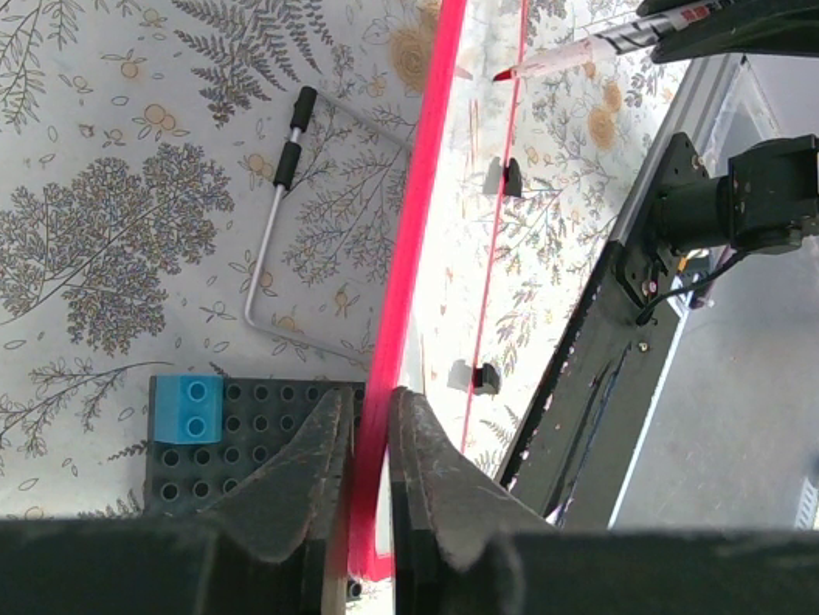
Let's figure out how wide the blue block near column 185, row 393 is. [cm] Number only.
3.2
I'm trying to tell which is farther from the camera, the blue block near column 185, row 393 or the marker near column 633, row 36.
blue block
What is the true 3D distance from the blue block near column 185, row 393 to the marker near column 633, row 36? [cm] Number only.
24.1
